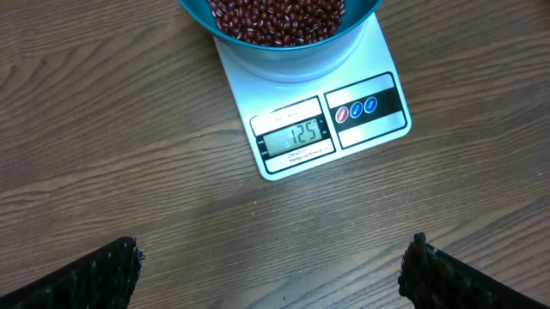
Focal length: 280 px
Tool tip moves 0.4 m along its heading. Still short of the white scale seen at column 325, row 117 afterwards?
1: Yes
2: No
2: No
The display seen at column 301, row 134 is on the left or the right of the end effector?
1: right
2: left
1: right
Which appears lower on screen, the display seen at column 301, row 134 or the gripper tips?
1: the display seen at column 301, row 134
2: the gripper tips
2: the gripper tips
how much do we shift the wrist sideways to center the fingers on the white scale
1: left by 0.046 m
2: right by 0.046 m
2: right by 0.046 m
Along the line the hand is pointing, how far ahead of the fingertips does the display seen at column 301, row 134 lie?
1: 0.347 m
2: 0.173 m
2: 0.173 m
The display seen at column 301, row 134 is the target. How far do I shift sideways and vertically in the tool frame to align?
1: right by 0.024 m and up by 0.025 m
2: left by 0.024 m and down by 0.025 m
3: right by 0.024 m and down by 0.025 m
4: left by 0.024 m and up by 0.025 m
3: right by 0.024 m and down by 0.025 m
